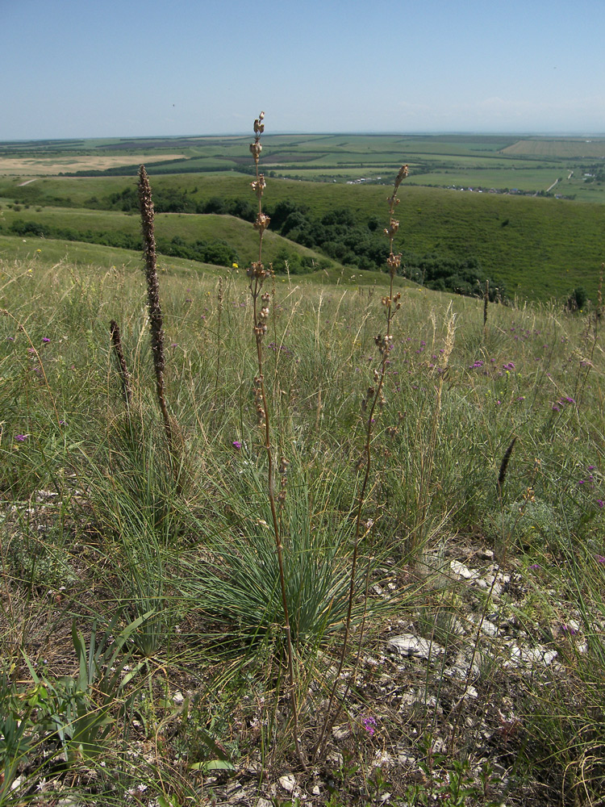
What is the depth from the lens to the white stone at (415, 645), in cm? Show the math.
Edge pixels: (387, 642), (444, 650)
Real size across the view: about 8.9 cm
Size in pixels = sqrt((444 - 387)^2 + (650 - 642)^2) = 58 px
Focal length: about 730 px
Depth = focal length * real size / size in pixels = 730 * 8.9 / 58 = 112.0 cm
